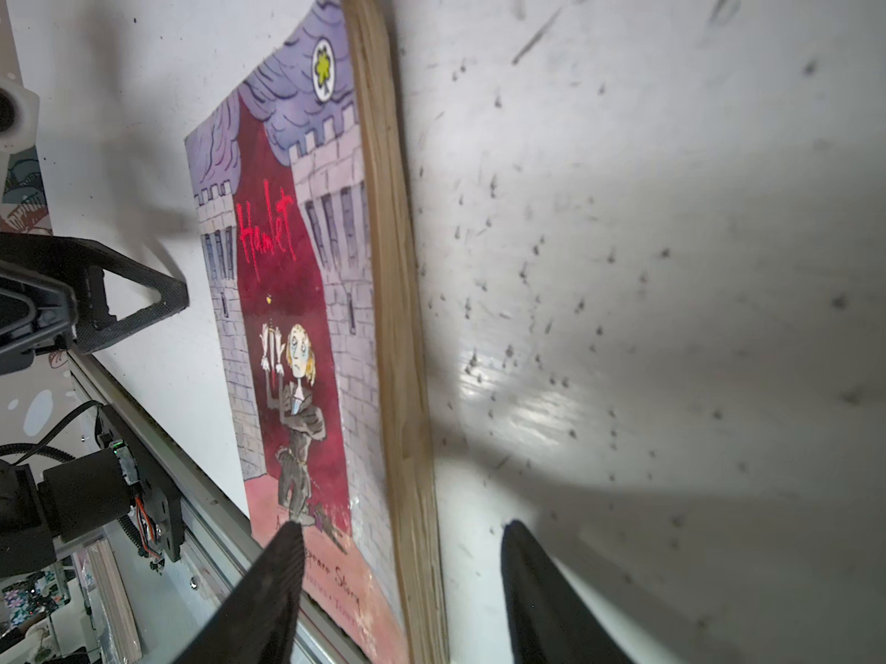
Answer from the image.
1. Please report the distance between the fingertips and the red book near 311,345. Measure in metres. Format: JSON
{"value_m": 0.066}
